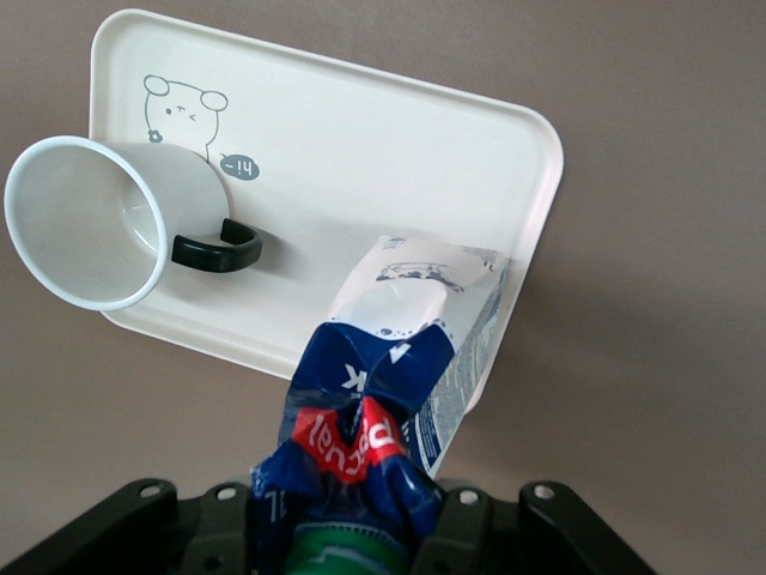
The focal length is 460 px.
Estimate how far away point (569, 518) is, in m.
0.097
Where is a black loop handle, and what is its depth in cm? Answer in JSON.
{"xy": [195, 254], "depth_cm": 25.6}
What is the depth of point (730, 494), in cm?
33.4
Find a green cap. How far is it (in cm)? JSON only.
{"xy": [326, 550], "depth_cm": 10.1}
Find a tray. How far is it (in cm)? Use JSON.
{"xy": [333, 155], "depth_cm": 30.4}
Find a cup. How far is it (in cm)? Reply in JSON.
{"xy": [99, 215], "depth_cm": 30.9}
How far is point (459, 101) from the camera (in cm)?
28.3
